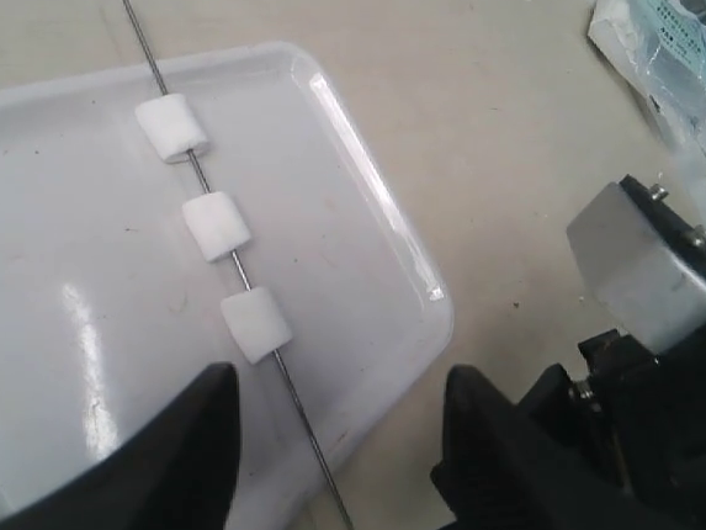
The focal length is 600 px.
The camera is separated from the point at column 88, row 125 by 0.24 m.
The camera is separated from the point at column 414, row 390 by 0.33 m.
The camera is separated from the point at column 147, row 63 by 0.28 m.
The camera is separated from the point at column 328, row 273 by 0.31 m.
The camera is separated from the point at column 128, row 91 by 0.26 m.
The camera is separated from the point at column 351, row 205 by 0.34 m.
